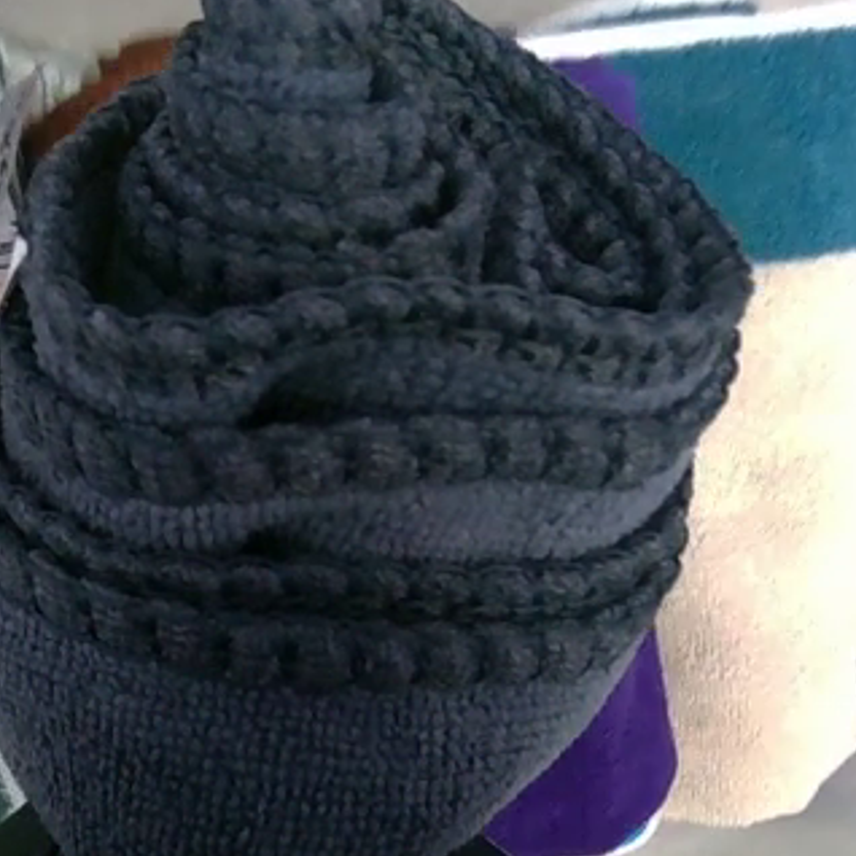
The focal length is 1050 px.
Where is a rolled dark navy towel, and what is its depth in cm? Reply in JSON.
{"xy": [318, 518], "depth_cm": 7.1}
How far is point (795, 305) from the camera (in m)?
0.22
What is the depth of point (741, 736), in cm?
24.5
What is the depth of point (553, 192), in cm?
8.4
